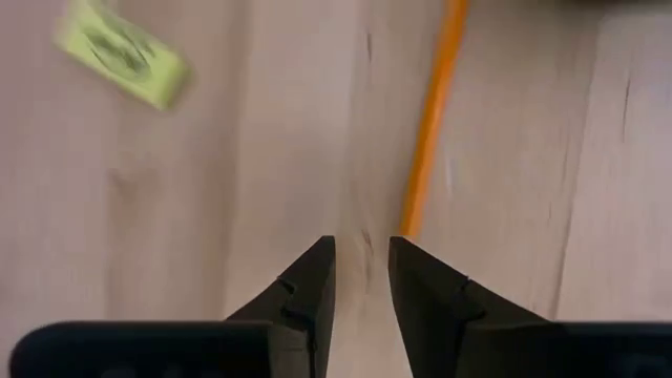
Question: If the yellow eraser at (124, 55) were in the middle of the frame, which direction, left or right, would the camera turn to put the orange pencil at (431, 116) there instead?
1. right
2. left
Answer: 1. right

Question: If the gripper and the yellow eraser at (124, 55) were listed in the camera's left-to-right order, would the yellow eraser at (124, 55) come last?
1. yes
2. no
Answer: 2. no

